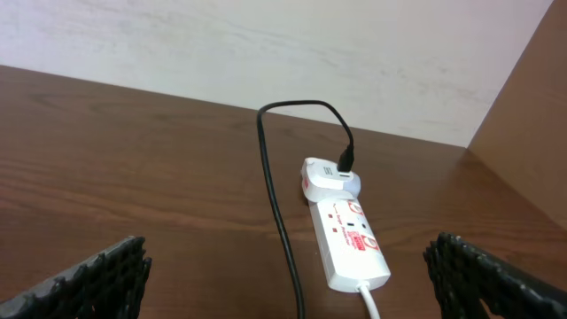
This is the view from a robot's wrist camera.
[INFO] fingertip approach offset of the white power strip at (x=357, y=271): 5.5 in
[INFO] the white power strip at (x=357, y=271) offset from gripper (L/R): Right 2.9 in
[INFO] wrist frame vert delta from the tool axis to the white power strip at (x=357, y=271): Down 5.8 in
